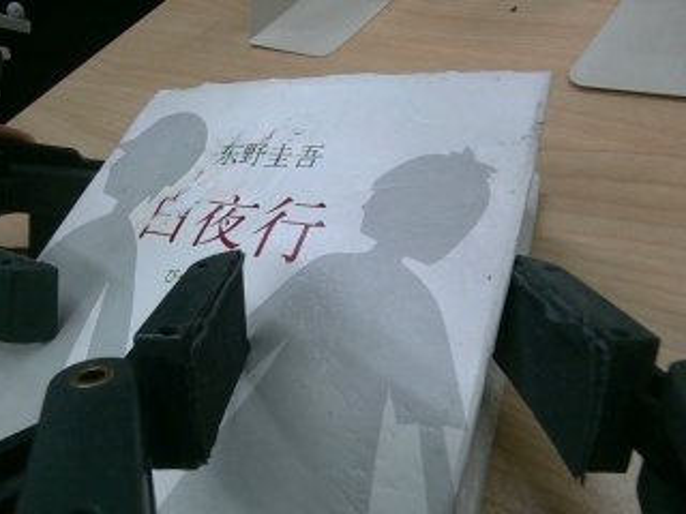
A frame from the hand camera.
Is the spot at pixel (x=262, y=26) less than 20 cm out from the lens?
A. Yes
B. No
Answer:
B
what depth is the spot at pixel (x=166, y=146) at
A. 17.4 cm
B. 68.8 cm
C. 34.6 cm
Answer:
A
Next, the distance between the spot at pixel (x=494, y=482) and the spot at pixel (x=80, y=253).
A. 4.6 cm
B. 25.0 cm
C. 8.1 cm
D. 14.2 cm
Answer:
D
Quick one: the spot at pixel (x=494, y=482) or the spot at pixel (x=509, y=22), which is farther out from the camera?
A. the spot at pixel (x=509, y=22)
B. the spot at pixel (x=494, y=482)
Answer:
A
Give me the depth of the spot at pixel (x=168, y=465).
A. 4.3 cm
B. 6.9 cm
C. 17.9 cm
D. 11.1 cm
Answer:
B
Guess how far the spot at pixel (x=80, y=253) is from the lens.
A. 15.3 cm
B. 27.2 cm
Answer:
A
